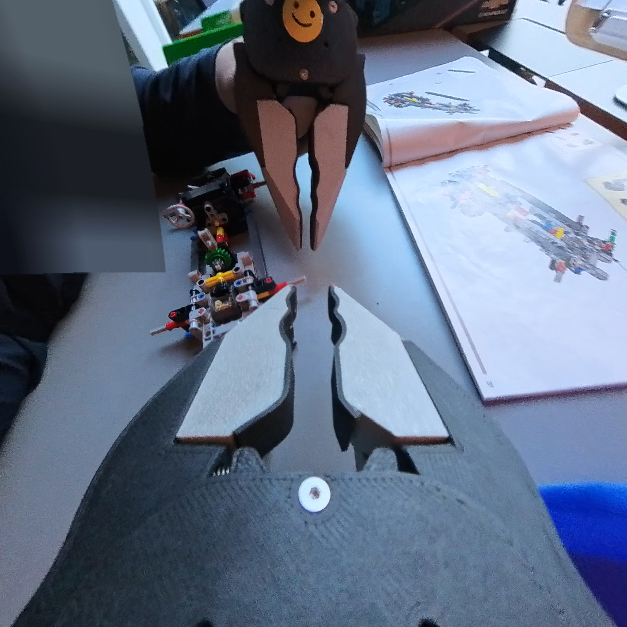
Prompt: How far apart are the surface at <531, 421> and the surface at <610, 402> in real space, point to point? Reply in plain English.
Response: A straight line from the surface at <531, 421> to the surface at <610, 402> would be 4.2 cm long.

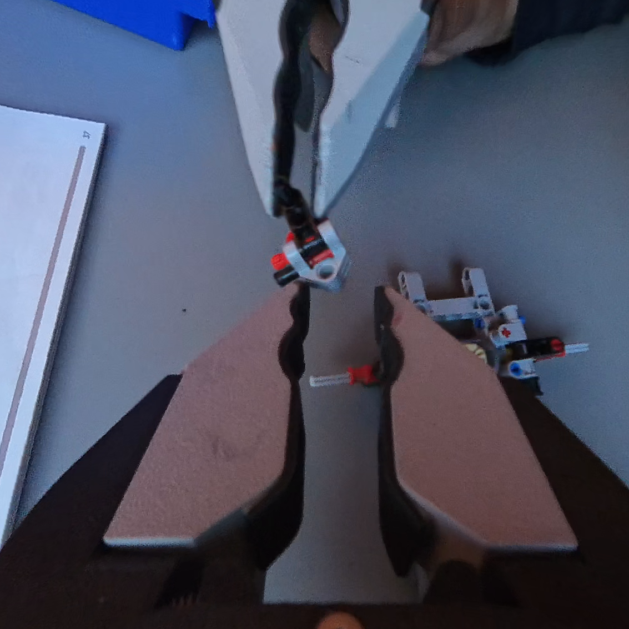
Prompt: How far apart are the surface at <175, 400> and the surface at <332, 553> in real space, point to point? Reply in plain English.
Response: A straight line from the surface at <175, 400> to the surface at <332, 553> would be 11.3 cm long.

